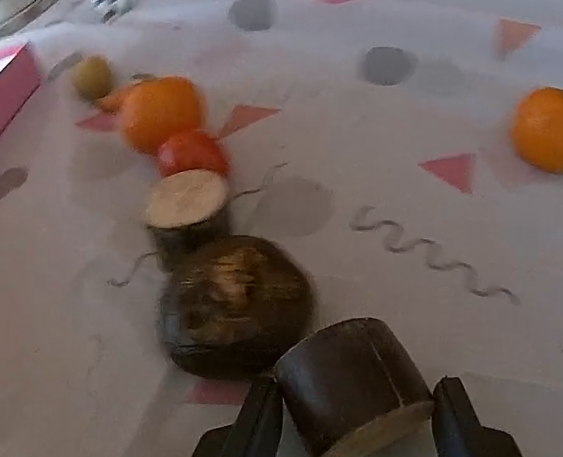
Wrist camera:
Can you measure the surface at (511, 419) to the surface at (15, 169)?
Around 10.0 inches.
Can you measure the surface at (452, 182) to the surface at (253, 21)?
Around 6.9 inches.
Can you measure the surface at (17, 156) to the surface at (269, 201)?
Around 6.1 inches.
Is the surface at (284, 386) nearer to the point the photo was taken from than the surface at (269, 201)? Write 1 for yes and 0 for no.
1
